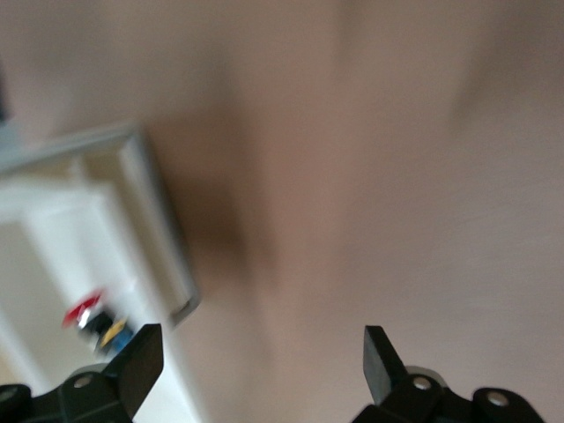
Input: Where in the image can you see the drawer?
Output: (145, 189)
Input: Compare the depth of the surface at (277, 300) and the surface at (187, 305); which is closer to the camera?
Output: The surface at (277, 300)
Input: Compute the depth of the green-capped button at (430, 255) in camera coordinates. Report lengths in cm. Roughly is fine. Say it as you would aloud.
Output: No green-capped button in this image
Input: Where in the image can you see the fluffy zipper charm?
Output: Not visible
